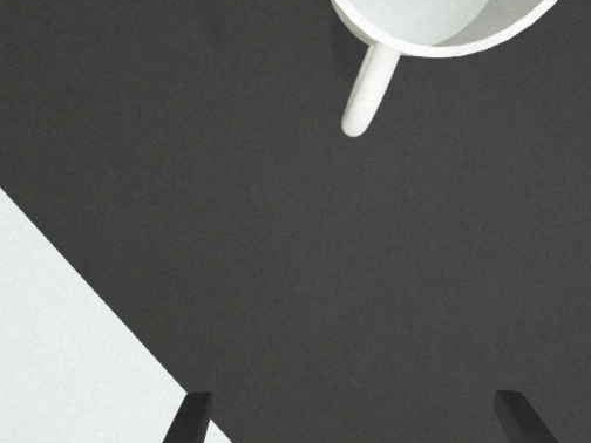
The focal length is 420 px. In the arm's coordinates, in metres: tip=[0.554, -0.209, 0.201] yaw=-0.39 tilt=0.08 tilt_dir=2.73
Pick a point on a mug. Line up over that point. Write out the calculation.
Mug: pixel (435, 5)
Spot straight below the gripper: (351, 198)
Offset right in the image ~ 0.035 m
Offset up in the image ~ 0.098 m
Image right, in the arm's axes = (cos(yaw), sin(yaw)) = (cos(-0.39), sin(-0.39)) = (0.925, -0.380)
Image up, in the arm's axes = (-sin(yaw), cos(yaw)) = (0.380, 0.925)
Move = offset right * image right + offset up * image up = 0.035 * (0.925, -0.380) + 0.098 * (0.380, 0.925) = (0.070, 0.077) m
New position = tip + move = (0.554, -0.209) + (0.070, 0.077) = (0.624, -0.132) m
Distance to move = sqrt(0.070**2 + 0.077**2) = 0.104 m
Lined up already (within 0.02 m)? 0.104 >= 0.02, so no
